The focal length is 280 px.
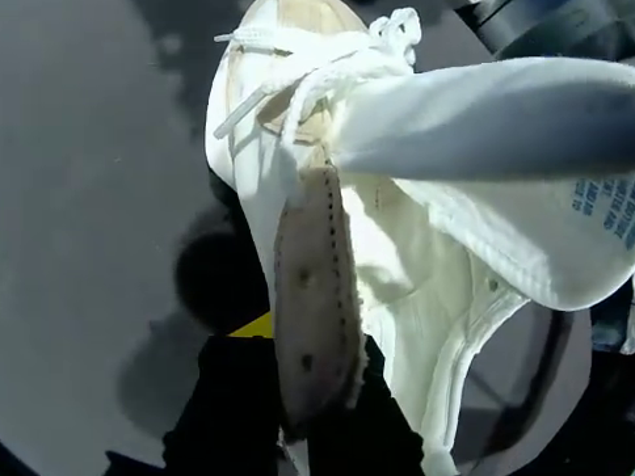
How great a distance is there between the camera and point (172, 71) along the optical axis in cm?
17.4

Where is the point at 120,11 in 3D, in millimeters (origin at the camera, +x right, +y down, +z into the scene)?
(-200, -224, 153)

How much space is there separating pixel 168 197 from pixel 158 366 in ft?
0.450

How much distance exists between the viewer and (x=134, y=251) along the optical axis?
0.575 ft

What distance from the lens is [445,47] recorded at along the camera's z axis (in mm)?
230

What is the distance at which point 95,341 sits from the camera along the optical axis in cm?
16.7

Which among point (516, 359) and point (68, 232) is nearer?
point (68, 232)

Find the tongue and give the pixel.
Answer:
(524, 143)

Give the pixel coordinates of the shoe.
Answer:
(287, 158)

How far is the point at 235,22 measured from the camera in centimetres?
18.3

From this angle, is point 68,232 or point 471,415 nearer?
point 68,232

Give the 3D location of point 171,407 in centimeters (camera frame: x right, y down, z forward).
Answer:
(-12.2, 15.1, 18.3)

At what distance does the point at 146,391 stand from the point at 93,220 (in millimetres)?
150

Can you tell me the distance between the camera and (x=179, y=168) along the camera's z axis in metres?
0.181

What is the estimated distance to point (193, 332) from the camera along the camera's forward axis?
18.7cm

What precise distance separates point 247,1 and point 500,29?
1.987 ft

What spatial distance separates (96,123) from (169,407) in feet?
0.819

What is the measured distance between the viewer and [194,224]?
185mm
